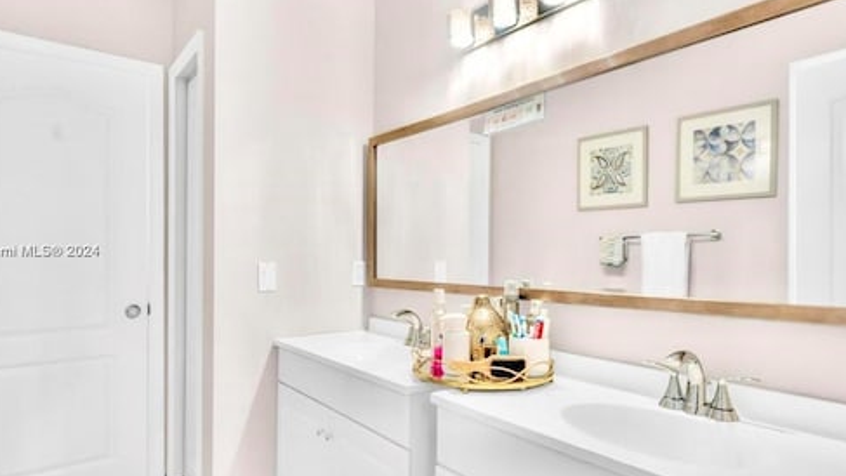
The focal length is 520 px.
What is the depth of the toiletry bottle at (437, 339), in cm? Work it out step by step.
Opposite edges: (438, 288), (437, 379)
Real span ~ 25.9 cm
Span in pixels = sqrt((438 - 437)**2 + (379 - 288)**2) = 91 px
Depth = focal length * real span / span in pixels = 520 * 25.9 / 91 = 148.0 cm
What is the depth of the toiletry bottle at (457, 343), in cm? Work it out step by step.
Opposite edges: (454, 312), (457, 374)
Real span ~ 17.5 cm
Span in pixels = sqrt((457 - 454)**2 + (374 - 312)**2) = 62 px
Depth = focal length * real span / span in pixels = 520 * 17.5 / 62 = 146.8 cm
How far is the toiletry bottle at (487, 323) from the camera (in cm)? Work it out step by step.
Opposite edges: (482, 294), (489, 357)
Real span ~ 19.3 cm
Span in pixels = sqrt((489 - 482)**2 + (357 - 294)**2) = 63 px
Depth = focal length * real span / span in pixels = 520 * 19.3 / 63 = 159.3 cm
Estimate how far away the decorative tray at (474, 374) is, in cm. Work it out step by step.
Opposite edges: (411, 368), (554, 378)
Real span ~ 38.2 cm
Span in pixels = sqrt((554 - 411)**2 + (378 - 368)**2) = 143 px
Depth = focal length * real span / span in pixels = 520 * 38.2 / 143 = 138.9 cm
